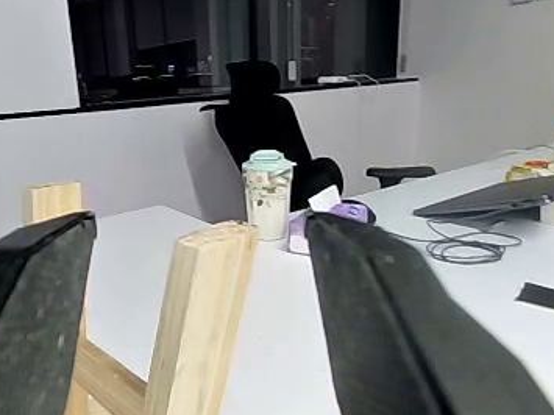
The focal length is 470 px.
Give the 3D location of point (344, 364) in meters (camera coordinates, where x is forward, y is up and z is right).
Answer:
(0.083, -0.026, 0.011)

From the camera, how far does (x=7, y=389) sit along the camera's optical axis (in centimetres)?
6.1

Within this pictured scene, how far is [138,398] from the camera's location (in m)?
0.244

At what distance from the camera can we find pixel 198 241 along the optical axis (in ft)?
0.638

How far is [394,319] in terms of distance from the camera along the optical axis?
67 millimetres

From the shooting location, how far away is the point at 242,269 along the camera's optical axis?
208mm

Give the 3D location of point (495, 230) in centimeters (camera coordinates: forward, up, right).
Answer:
(89.0, -3.9, 37.7)

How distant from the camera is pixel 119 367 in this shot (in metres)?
0.264

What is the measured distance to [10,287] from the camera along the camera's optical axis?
6.4 cm

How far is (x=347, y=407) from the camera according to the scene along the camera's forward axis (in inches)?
3.25

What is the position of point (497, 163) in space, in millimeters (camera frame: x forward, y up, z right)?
(1425, 126, 609)

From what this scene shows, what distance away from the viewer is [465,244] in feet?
2.697
